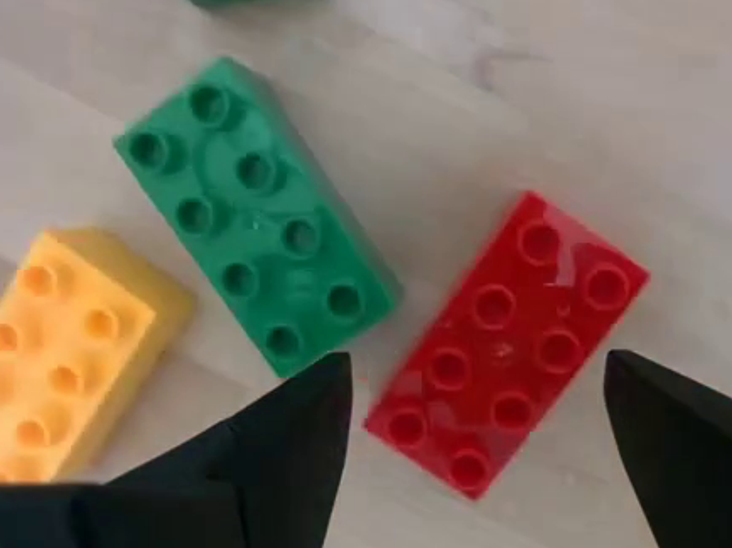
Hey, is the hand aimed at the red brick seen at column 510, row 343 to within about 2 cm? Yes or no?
yes
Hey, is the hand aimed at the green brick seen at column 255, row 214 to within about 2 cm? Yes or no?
no
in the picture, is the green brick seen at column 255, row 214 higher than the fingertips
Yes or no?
yes
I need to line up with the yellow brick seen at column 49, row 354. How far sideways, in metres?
left by 0.093 m
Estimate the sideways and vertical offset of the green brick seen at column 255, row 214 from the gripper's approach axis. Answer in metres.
left by 0.045 m / up by 0.029 m
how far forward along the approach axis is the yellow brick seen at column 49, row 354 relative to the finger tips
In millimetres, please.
10 mm
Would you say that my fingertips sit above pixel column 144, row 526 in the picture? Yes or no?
yes
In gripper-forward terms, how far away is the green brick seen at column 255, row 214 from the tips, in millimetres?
14 mm
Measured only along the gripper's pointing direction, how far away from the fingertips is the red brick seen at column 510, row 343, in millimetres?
6 mm
